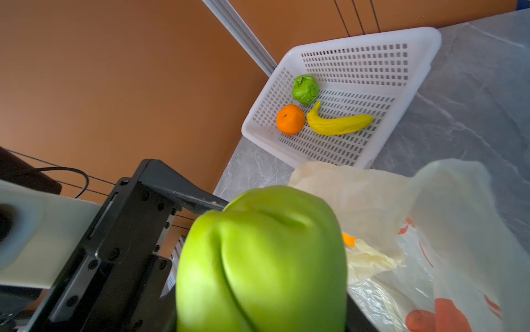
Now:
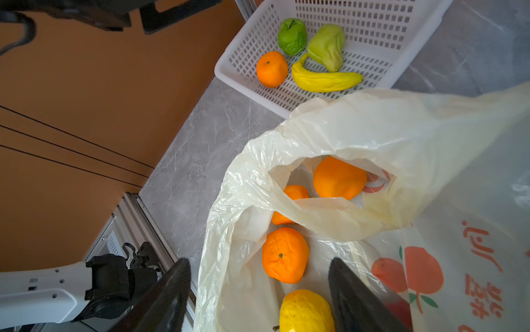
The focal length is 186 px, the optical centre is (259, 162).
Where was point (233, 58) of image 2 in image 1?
[256, 117]
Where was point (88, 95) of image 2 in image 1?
hidden
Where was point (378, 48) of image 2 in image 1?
[385, 87]
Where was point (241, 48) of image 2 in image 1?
[262, 107]
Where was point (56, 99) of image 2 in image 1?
[134, 170]
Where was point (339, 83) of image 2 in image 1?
[350, 126]
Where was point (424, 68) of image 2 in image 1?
[439, 98]
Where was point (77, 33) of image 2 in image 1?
[146, 122]
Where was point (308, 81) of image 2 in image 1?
[322, 127]
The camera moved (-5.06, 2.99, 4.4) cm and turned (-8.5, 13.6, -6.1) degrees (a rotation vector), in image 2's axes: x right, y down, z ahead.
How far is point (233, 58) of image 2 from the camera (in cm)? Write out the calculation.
In image 1: (256, 117)
Lens distortion: small, but non-square pixels can throw off triangulation
Depth by eye ~ 45.1 cm
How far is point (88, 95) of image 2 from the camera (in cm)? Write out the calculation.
In image 1: hidden, so can't triangulate
Depth by eye ~ 45.9 cm
